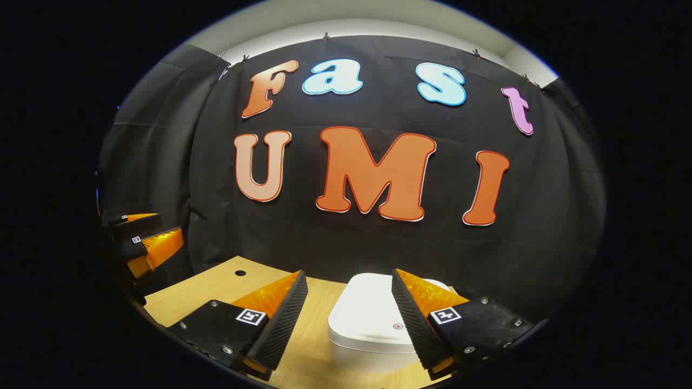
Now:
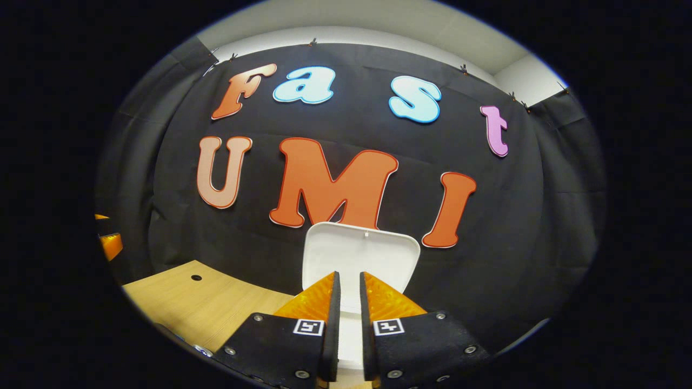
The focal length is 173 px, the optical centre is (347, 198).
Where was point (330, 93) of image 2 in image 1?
[359, 83]
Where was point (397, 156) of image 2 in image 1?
[433, 137]
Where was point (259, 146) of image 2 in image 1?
[298, 138]
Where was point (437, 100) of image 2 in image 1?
[461, 84]
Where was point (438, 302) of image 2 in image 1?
[477, 282]
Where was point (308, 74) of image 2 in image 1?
[333, 67]
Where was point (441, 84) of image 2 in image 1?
[462, 69]
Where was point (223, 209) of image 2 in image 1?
[267, 202]
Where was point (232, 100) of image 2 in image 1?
[260, 98]
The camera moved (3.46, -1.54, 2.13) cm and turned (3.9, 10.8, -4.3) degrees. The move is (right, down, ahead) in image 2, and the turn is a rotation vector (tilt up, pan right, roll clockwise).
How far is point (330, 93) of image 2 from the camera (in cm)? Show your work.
In image 1: (359, 83)
Lens distortion: too large to triangulate
Depth by eye ≈ 40.6 cm
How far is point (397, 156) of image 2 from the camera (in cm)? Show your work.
In image 1: (433, 137)
Lens distortion: too large to triangulate
Depth by eye ≈ 41.2 cm
